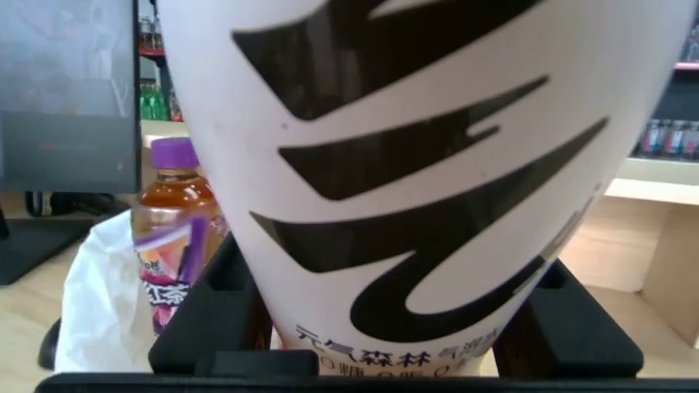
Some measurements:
### Looking at this photo, would you say the surface at 115,36 is nearer to the camera than the surface at 507,255? (Y/N)
N

### Which of the surface at 16,214 and the surface at 199,318 is the camera farther from?
surface at 16,214

### Estimate depth: the surface at 310,320. (in meters) A rough figure will do.
0.07

### distance camera the surface at 80,115
(in meters) A rough figure will do.
0.47

